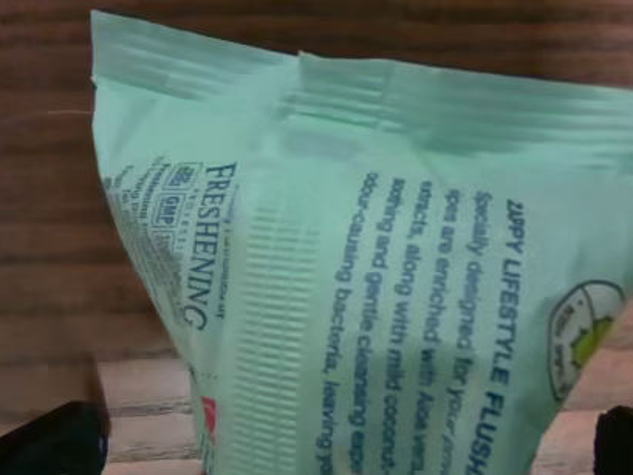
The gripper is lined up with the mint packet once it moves 0.4 centimetres to the right and 4.1 centimetres up.
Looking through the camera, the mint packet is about 5.7 centimetres away.
